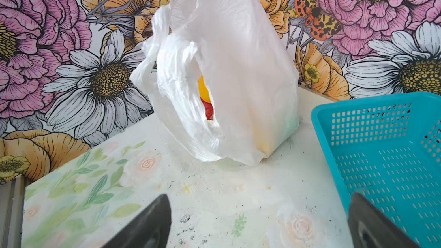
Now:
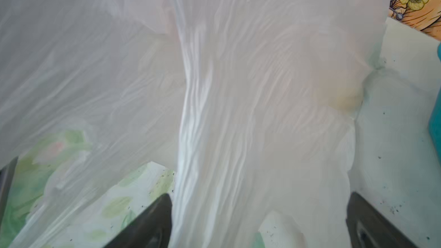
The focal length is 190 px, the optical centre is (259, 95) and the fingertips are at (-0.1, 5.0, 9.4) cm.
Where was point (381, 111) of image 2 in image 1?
[301, 151]
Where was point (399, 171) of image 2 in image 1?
[313, 186]
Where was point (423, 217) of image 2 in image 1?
[327, 210]
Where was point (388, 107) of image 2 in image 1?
[305, 148]
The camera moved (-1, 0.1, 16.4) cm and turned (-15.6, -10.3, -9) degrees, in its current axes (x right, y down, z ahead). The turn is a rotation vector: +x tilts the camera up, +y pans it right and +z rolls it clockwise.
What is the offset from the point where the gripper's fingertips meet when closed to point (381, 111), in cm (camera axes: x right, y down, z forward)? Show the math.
In image 1: (301, 151)
Lens distortion: small
Without the rotation = (301, 151) rotated by (15.6, 10.3, 9) degrees = (330, 108)
Disparity in x = 330 - 381 = -51 px
Pixels from centre = 330 - 259 = 71 px
Depth = (focal length · move right - pixels from centre · move ahead) / disparity = (190 · (-1) - 71 · 16.4) / (-51) = (-190 - 1164.4) / (-51) = -1354.4 / (-51) = 26.6 cm
Right of the camera = (x - centre x) · depth / focal length = (381 - 259) · 26.6 / 190 = 17.1 cm
Down from the camera = (y - centre y) · depth / focal length = (111 - 95) · 26.6 / 190 = 2.2 cm
From the fingertips = (right, down, depth) - fingertips = (17.1, 2.2, 26.6) - (-0.1, 5.0, 9.4) = (17.2, -2.8, 17.2) cm
Between the fingers? no
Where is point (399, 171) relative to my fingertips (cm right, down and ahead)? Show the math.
In image 1: (313, 186)
Lens distortion: small
Without the rotation = (313, 186) rotated by (15.6, 10.3, 9) degrees = (334, 141)
Disparity in x = 334 - 399 = -65 px
Pixels from centre = 334 - 259 = 75 px
Depth = (focal length · move right - pixels from centre · move ahead) / disparity = (190 · (-1) - 75 · 16.4) / (-65) = (-190 - 1230) / (-65) = -1420 / (-65) = 21.8 cm
Right of the camera ≈ 16.1 cm
Down from the camera ≈ 8.1 cm
From the fingertips = (right, down, depth) - fingertips = (16.1, 8.1, 21.8) - (-0.1, 5.0, 9.4) = (16.2, 3.1, 12.4) cm
Between the fingers? no
